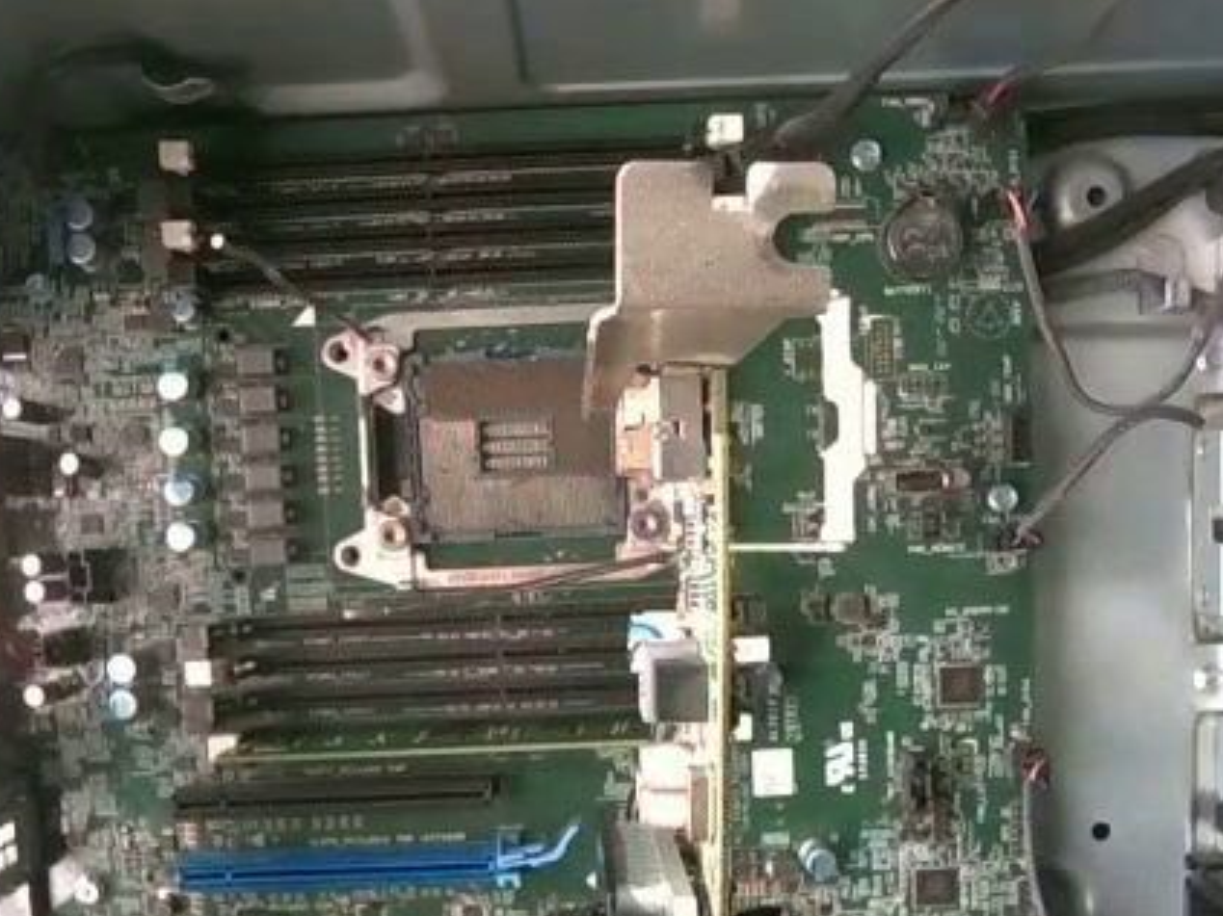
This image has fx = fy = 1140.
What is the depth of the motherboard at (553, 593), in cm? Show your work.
Real size ≈ 28.3 cm
Opposite edges: (6, 640), (1023, 554)
Size in pixels = √((1023 - 6)² + (640 - 554)²) = 1021 px
Distance from the camera = focal length × real size / size in pixels = 1140 × 28.3 / 1021 = 31.6 cm
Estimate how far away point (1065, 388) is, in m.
0.318
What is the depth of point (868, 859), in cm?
32.4
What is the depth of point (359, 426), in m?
0.314
